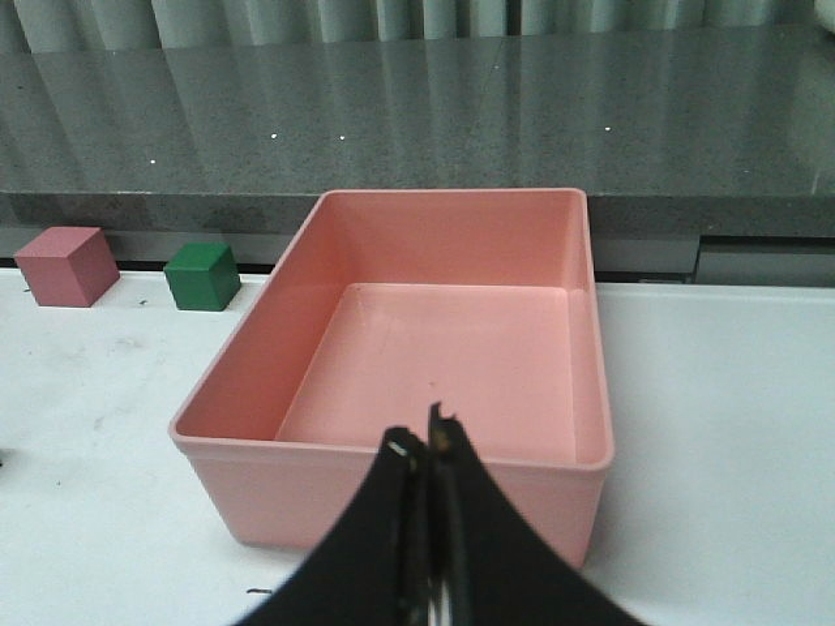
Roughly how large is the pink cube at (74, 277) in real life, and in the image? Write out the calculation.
True size ≈ 9.5 cm
Edges: (49, 228), (88, 305)
Size in the image = √((88 - 49)² + (305 - 228)²) = 86 px
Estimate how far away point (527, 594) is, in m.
0.07
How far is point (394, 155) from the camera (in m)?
0.69
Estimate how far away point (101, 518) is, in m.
0.44
